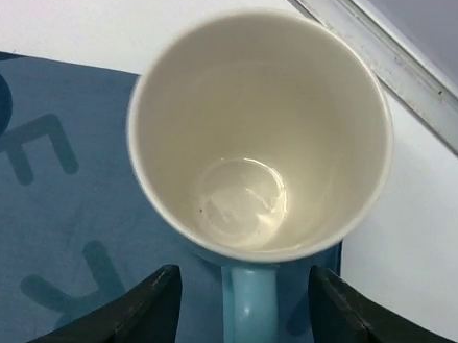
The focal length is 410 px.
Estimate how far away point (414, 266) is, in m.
0.23
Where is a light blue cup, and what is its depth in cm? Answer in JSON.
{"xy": [272, 72], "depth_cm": 14.9}
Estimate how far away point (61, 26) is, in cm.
24.0
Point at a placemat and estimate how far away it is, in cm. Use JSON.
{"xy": [35, 227], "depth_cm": 21.2}
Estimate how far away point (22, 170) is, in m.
0.22
